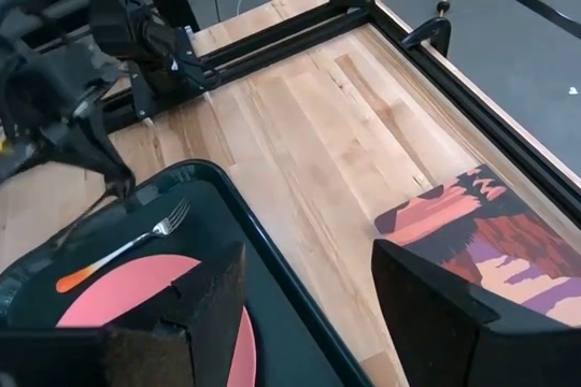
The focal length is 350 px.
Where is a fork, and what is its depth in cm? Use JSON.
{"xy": [164, 227], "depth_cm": 46.3}
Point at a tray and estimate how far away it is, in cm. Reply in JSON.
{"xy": [306, 358], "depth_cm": 34.7}
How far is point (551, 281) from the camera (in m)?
0.331
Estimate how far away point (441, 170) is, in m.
0.425
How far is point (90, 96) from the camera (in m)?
0.347
